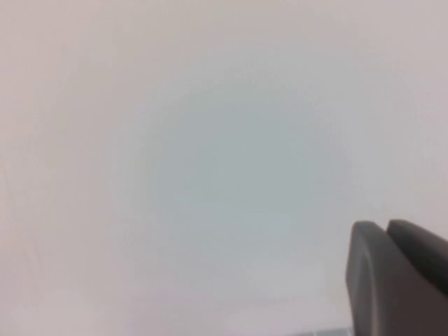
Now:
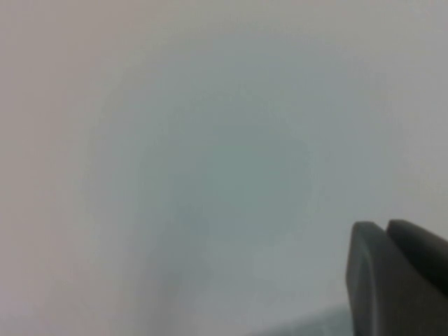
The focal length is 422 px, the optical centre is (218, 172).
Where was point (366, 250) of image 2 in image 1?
on the gripper
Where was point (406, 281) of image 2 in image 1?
on the gripper
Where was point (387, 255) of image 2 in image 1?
on the gripper
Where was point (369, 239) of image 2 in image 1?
on the gripper
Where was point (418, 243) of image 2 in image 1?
on the gripper
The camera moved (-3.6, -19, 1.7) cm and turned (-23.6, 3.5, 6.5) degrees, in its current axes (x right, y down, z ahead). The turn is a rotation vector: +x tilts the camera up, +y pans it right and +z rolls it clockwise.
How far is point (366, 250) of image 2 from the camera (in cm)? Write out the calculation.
Match in image 1: it moves with the camera, so can't triangulate
Depth ~ 10.0 cm
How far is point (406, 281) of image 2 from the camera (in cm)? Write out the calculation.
Match in image 1: it moves with the camera, so can't triangulate
Depth ~ 8.1 cm
